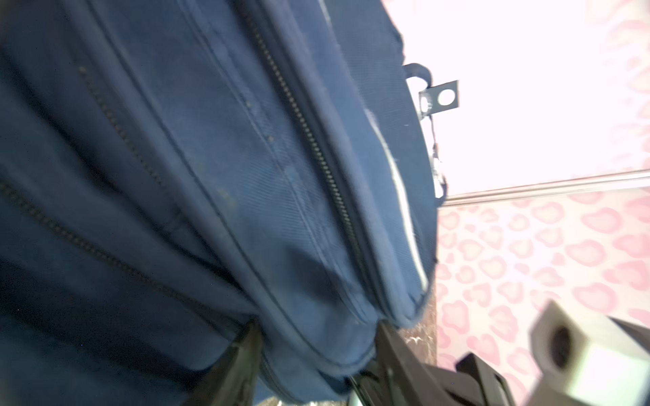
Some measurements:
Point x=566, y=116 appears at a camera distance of 54.1 cm.
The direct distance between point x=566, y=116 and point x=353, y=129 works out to 76.2 cm.
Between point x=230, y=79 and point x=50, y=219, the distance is 6.2 cm.
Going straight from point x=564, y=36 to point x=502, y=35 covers 10.4 cm.
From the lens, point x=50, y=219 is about 6.3 cm away.
